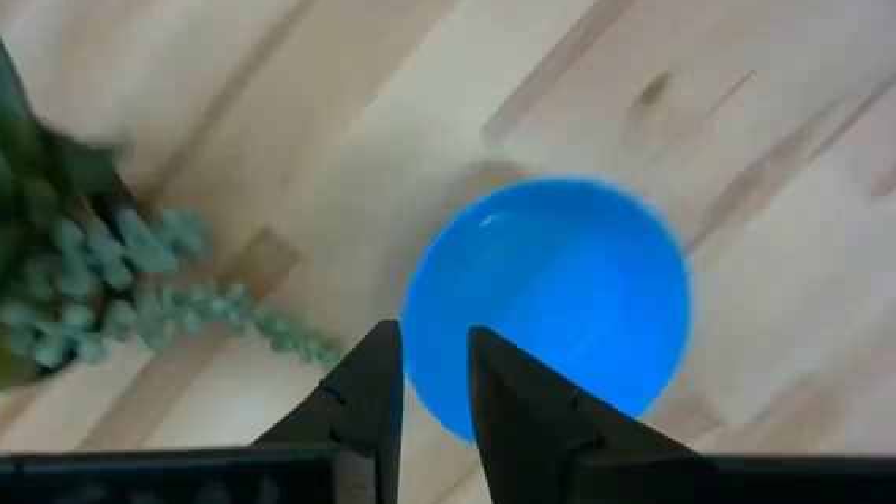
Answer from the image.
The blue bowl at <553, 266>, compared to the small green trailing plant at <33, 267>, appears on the right side in the image.
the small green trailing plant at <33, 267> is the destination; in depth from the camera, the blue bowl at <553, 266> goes closer
